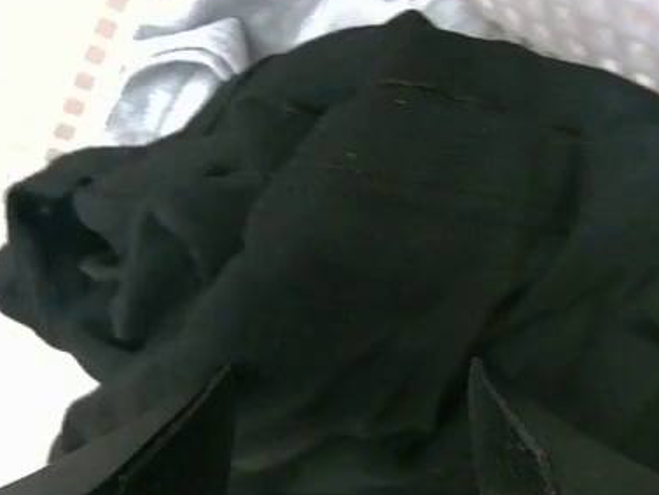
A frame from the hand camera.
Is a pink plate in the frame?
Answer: nope
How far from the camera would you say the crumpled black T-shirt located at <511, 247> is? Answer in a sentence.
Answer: The distance between the camera and the crumpled black T-shirt located at <511, 247> comes out to 134mm.
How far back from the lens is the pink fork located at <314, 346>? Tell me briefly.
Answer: I can't spot any pink fork.
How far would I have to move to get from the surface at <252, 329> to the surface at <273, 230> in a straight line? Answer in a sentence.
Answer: Going straight from the surface at <252, 329> to the surface at <273, 230> covers 20mm.
